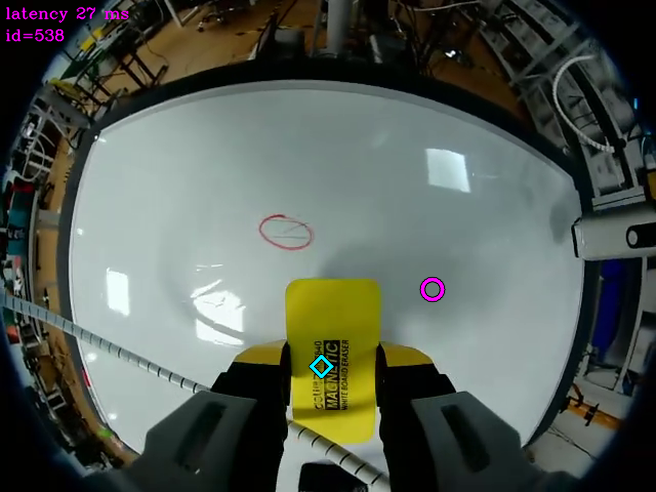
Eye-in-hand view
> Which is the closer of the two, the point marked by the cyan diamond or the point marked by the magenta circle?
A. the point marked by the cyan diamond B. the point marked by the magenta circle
A.
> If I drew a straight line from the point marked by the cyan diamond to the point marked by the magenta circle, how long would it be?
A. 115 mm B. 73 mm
A.
